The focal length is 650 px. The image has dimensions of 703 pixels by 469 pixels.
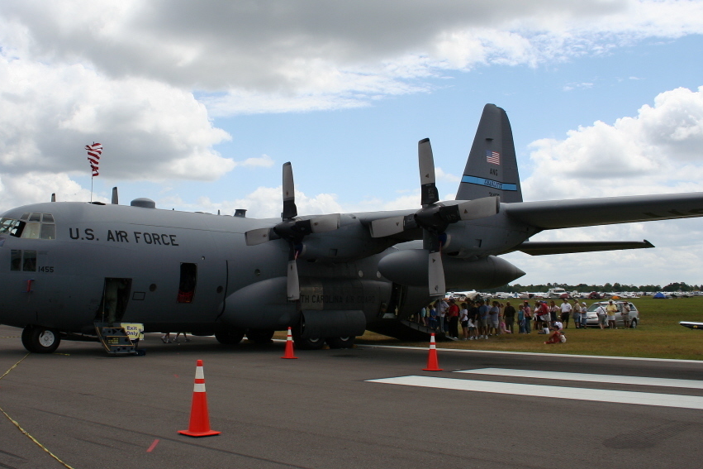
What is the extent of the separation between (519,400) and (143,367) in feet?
24.0

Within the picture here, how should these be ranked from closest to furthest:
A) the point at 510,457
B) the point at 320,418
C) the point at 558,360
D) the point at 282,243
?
the point at 510,457 < the point at 320,418 < the point at 558,360 < the point at 282,243

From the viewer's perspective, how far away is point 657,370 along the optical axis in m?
13.9

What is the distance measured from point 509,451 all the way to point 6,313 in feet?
40.3

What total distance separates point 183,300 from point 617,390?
34.7ft

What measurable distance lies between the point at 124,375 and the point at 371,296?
9884 millimetres

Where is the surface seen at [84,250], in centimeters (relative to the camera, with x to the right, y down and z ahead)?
(-636, 38, 1516)

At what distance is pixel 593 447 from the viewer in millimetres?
6478

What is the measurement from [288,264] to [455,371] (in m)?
6.26

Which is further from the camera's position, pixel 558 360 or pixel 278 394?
pixel 558 360

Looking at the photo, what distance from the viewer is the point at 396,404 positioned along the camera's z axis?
29.1 ft

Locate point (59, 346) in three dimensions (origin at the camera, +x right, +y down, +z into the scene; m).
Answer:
(-8.46, 3.27, 18.49)

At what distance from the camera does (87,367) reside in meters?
12.6

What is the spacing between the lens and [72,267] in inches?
588

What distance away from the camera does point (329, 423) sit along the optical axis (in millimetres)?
7374

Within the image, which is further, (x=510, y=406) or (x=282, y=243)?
(x=282, y=243)

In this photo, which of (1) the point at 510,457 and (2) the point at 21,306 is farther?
(2) the point at 21,306

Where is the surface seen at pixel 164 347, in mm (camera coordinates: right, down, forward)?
(-5441, 3301, 18789)

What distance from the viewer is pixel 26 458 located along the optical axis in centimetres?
549

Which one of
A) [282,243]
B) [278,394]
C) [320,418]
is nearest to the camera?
[320,418]

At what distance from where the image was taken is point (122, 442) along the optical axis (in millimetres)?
6179

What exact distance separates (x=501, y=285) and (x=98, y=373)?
11931 mm

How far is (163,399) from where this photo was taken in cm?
883
